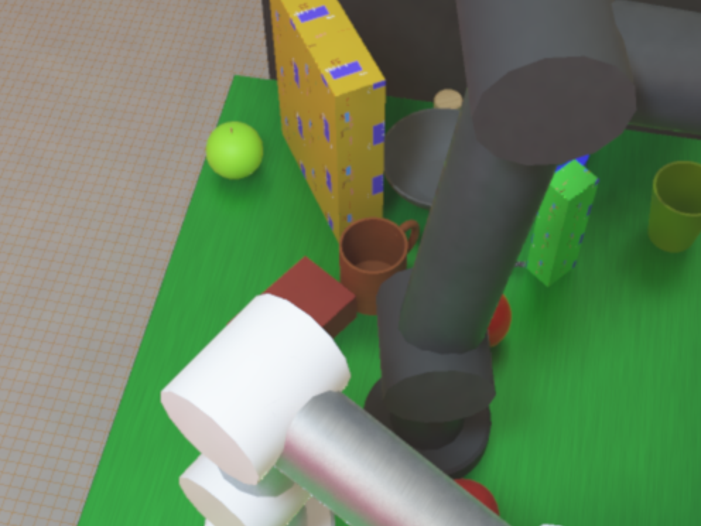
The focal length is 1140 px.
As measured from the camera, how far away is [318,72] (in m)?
1.220

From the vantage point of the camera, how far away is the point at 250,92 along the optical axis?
61.35 inches

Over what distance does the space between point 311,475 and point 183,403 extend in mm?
114

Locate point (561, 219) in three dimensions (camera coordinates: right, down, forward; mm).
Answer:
(234, -48, 1266)

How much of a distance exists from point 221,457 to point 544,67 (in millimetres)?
399

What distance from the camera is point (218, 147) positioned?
1.426 meters

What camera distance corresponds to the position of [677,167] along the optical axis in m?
1.369

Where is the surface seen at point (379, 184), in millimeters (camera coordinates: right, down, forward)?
(34, -93, 1347)

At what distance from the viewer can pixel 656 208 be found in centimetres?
135.3

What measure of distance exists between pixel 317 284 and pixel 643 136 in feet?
1.638

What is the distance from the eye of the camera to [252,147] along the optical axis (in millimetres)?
1432

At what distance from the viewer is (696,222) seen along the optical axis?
1.336 m

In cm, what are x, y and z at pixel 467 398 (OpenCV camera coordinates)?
(11.1, 12.9, 108.5)

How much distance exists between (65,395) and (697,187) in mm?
1225

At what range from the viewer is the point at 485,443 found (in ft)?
4.030

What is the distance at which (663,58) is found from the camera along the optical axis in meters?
0.760
